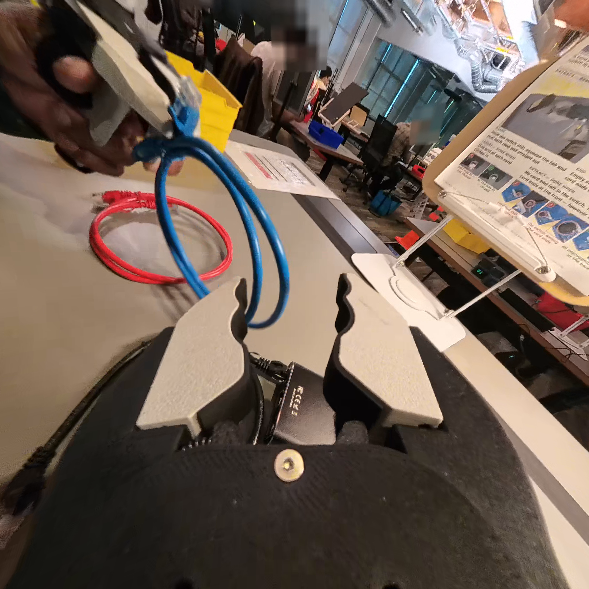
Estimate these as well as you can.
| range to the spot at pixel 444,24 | 194 in. |
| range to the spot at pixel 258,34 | 112 in. |
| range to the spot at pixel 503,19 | 168 in. |
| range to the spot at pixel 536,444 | 13 in. |
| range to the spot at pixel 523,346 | 50 in. |
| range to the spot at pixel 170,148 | 6 in. |
